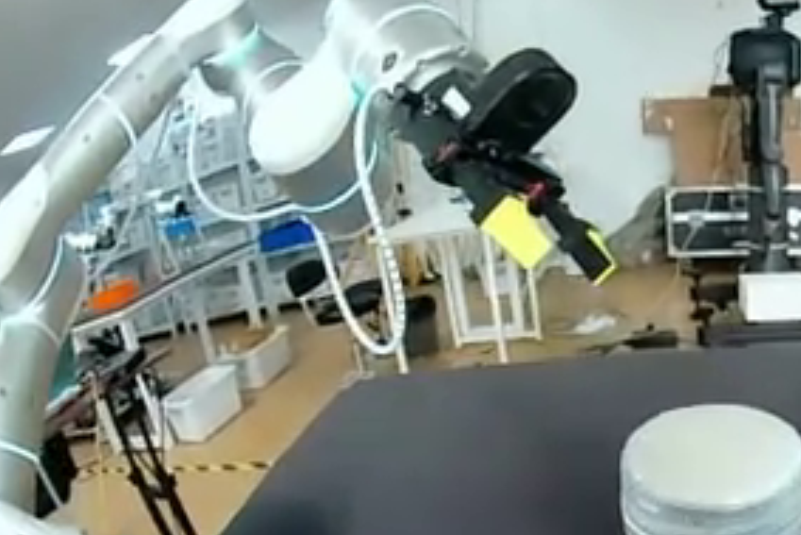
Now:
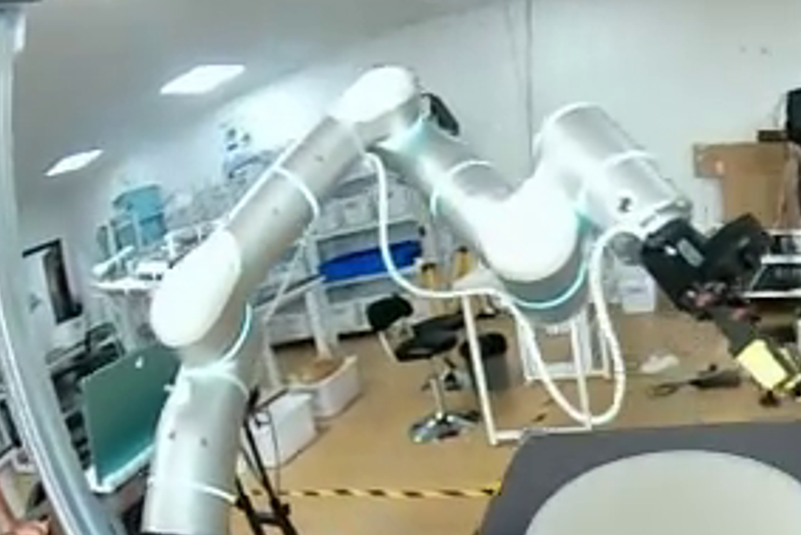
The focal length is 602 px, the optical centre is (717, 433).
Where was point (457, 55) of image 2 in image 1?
hidden
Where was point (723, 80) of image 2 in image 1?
[674, 33]
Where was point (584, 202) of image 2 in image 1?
[356, 69]
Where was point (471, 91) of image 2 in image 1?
hidden
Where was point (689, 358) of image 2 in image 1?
[626, 318]
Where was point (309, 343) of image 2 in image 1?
[245, 315]
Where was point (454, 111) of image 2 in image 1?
hidden
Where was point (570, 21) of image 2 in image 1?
out of view
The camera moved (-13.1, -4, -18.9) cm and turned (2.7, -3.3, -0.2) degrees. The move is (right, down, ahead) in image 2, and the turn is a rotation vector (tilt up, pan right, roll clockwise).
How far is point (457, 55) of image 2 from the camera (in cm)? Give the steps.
In image 1: hidden, so can't triangulate
Estimated depth ≈ 352.7 cm
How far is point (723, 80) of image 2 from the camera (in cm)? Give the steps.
In image 1: (674, 33)
Lens distortion: too large to triangulate
Estimated depth ≈ 381.9 cm
